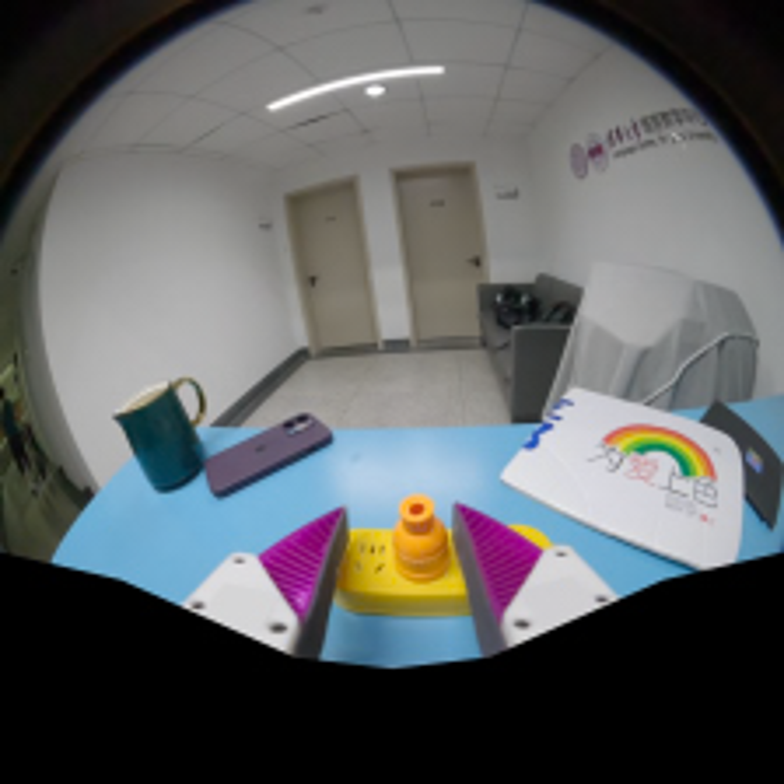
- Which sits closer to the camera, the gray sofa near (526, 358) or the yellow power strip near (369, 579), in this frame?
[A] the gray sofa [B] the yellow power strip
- [B]
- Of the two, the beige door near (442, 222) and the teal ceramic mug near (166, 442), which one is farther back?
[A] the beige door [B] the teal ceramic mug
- [A]
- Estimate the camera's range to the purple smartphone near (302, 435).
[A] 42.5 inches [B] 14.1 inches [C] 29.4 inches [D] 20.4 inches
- [B]
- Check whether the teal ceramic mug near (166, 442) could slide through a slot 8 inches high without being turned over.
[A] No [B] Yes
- [B]
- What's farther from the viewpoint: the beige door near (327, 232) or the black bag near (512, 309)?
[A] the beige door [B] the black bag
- [A]
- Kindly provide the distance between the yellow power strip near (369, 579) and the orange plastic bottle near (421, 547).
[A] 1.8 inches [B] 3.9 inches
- [A]
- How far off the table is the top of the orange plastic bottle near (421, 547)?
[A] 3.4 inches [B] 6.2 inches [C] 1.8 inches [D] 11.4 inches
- [A]
